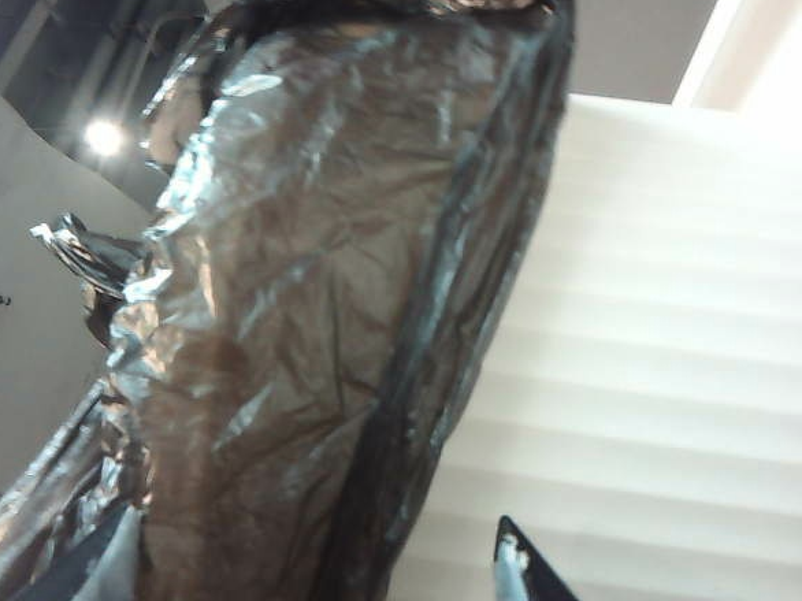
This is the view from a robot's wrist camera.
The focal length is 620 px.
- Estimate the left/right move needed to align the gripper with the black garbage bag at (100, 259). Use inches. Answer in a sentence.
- The TCP must translate sideways to align with the black garbage bag at (100, 259), by 3.2 inches left.
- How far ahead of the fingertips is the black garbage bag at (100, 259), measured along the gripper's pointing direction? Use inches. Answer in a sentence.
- The forward offset of the black garbage bag at (100, 259) from the gripper's fingertips along the tool axis is 4.4 inches.
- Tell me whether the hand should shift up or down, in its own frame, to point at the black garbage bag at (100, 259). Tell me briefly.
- Go down.
